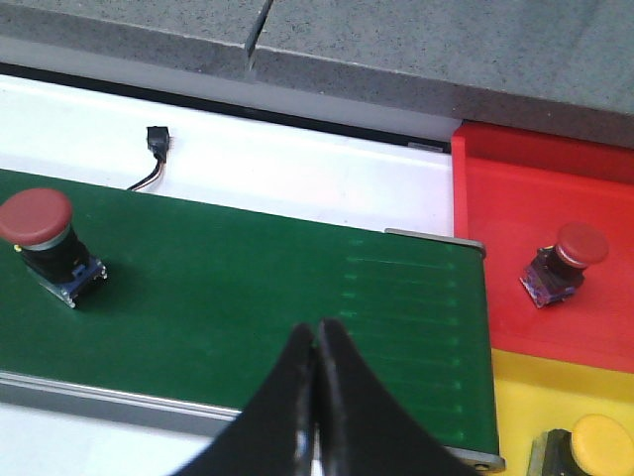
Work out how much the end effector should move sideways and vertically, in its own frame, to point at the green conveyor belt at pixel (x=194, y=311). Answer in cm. Move 8.4 centimetres left and 9.6 centimetres down.
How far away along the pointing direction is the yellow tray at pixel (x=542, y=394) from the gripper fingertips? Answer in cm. Still 21.5 centimetres.
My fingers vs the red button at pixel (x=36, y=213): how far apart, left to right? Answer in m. I'd say 0.162 metres left.
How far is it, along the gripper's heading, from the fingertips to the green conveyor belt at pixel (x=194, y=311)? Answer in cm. 18.7 centimetres forward.
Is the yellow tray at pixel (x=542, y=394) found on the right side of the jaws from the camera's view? yes
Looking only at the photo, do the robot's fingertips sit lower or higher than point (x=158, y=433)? The robot's fingertips are higher in the photo.
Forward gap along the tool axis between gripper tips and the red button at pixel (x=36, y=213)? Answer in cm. About 16.5 centimetres, forward only.
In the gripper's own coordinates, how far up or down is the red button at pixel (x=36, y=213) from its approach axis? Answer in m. You'd move 0.020 metres down.
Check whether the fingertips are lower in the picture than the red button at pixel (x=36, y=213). Yes.
